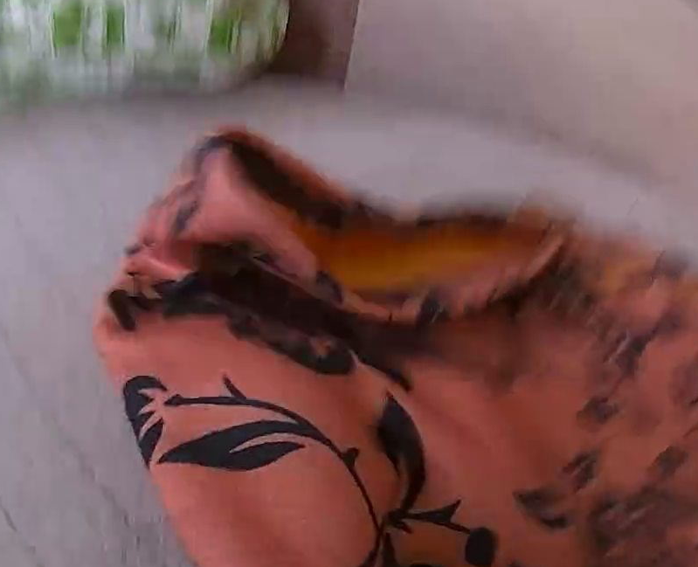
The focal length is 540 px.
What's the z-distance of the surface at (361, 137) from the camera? 15 in
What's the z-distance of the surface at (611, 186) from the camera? 19 in
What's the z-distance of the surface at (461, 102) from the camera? 19 in
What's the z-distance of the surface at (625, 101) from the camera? 19 in
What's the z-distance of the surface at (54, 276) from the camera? 9 in
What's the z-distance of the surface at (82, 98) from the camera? 13 in
